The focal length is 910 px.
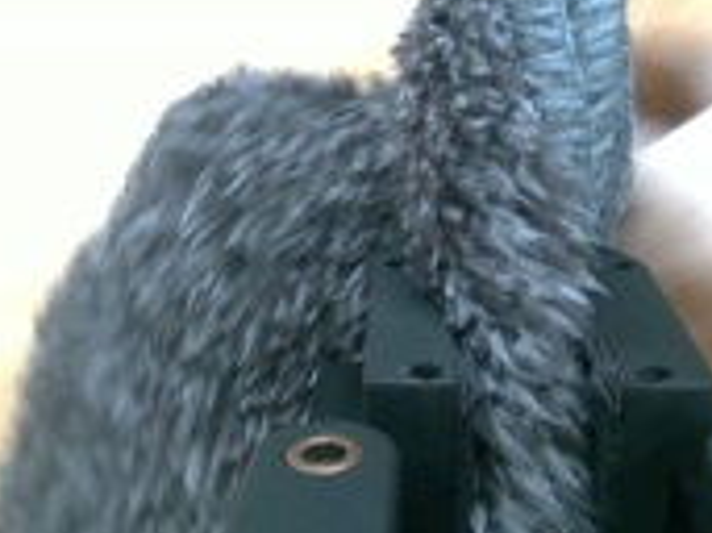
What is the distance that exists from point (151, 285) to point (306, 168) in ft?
0.09

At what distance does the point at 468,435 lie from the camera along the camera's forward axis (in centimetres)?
8.6

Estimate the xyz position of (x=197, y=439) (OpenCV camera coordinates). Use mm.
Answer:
(-19, 21, 111)

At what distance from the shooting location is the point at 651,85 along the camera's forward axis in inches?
13.23

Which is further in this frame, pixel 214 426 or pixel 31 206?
pixel 31 206

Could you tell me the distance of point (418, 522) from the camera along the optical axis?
82 mm

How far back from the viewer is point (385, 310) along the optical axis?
0.10m

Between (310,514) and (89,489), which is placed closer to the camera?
(310,514)

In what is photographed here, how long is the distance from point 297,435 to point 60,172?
25.1 centimetres

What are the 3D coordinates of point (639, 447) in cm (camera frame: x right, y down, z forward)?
(2.6, 1.6, 7.9)

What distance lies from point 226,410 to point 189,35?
0.27 m

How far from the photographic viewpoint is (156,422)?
0.12 metres

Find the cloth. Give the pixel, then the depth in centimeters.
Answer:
(251, 289), 11.8 centimeters

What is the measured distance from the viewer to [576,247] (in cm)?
9.6

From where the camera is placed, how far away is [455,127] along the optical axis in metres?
0.10

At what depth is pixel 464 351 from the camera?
0.09 m

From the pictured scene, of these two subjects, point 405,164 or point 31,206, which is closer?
point 405,164
